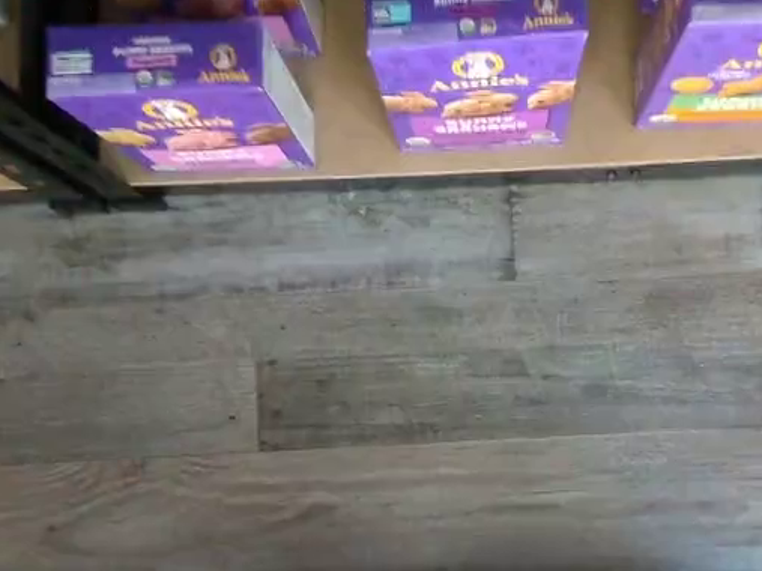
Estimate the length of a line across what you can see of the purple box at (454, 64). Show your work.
Physical span: about 13.6 cm
Opposite edges: (373, 67), (579, 61)
Apparent span = sqrt((579 - 373)^2 + (67 - 61)^2) = 206 px
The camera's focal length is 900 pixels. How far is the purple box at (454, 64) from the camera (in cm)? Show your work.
Depth = focal length * physical span / apparent span = 900 * 13.6 / 206 = 59.4 cm
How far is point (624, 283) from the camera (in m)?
0.817
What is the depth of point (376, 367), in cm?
82.1
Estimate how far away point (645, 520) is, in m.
0.793
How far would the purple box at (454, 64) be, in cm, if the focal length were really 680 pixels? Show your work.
Depth = focal length * physical span / apparent span = 680 * 13.6 / 206 = 44.9 cm
